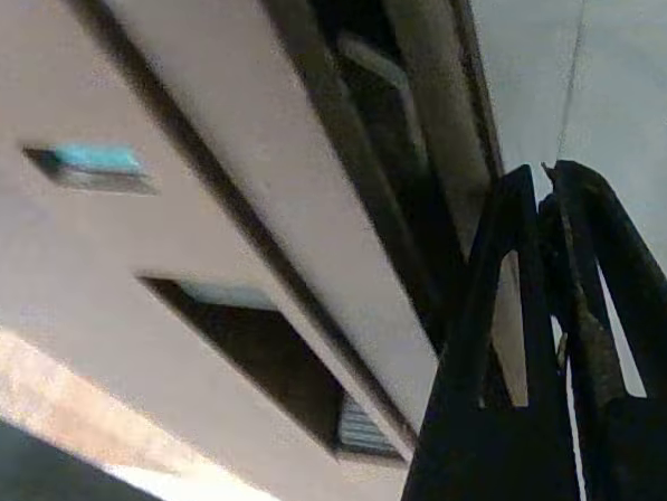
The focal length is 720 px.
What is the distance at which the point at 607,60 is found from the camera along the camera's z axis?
152.0 cm

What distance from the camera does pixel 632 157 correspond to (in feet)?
4.510

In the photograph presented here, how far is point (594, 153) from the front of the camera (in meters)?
1.365

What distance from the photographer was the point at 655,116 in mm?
1405

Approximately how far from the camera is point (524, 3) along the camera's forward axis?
5.550 ft

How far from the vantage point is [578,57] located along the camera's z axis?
5.105 ft

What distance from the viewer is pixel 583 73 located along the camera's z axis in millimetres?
1528

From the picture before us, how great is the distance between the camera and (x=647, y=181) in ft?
4.386
